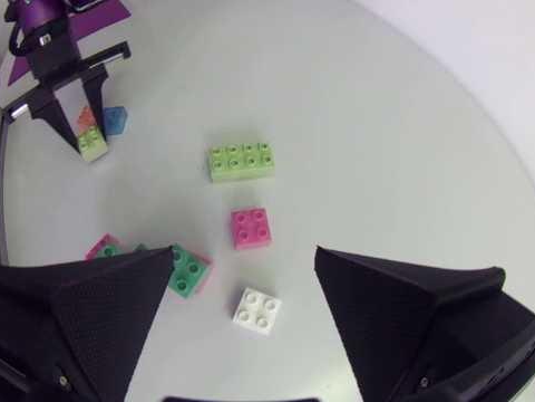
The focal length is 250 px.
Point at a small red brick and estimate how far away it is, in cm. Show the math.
Location: (254, 227)
Opposite edges: (230, 231), (268, 225)
Size in pixels = sqrt((268 - 230)^2 + (231 - 225)^2) = 38 px
Real size ≈ 3.3 cm
Depth = focal length * real size / size in pixels = 250 * 3.3 / 38 = 21.7 cm
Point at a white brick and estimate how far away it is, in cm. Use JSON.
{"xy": [258, 309], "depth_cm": 18.7}
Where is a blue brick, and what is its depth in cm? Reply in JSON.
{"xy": [113, 118], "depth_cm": 26.9}
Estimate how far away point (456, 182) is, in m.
0.272
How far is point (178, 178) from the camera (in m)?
0.258
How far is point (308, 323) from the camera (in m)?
0.198
